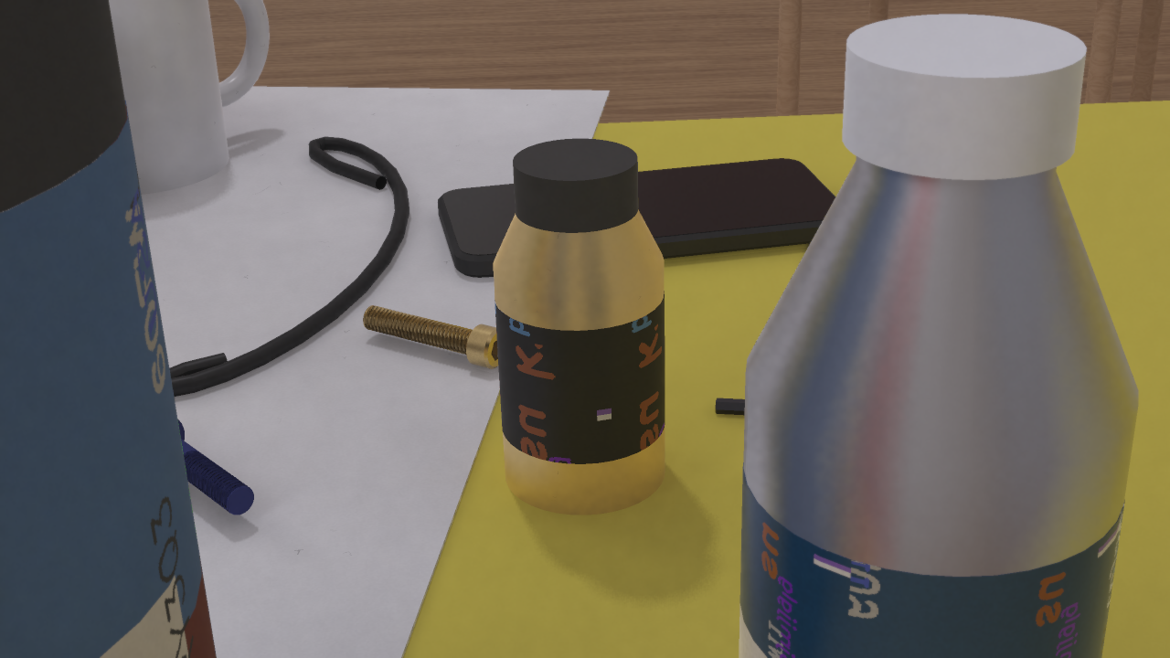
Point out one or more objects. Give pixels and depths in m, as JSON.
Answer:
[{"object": "bolt", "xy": [437, 334], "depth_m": 0.465}]

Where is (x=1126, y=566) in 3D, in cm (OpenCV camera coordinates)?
(12.7, 5.6, 36.3)

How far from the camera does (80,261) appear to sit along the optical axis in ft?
0.56

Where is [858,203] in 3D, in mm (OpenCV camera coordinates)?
(36, -16, 202)

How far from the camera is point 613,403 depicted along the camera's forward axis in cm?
37.7

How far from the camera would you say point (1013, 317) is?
0.20 meters

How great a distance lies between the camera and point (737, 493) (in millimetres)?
397

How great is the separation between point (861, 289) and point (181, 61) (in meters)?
0.45

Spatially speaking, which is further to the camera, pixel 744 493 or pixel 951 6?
pixel 951 6

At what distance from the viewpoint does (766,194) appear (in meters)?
0.56

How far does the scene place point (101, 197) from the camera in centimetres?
17.5

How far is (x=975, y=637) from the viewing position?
0.675ft

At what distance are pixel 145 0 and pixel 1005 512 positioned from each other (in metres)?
0.46

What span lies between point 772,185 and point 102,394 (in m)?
0.41

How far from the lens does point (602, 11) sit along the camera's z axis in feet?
11.29

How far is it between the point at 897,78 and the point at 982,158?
0.047 ft

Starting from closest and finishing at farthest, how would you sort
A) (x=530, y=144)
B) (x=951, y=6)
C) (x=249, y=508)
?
(x=249, y=508)
(x=530, y=144)
(x=951, y=6)

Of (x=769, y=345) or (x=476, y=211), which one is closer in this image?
(x=769, y=345)
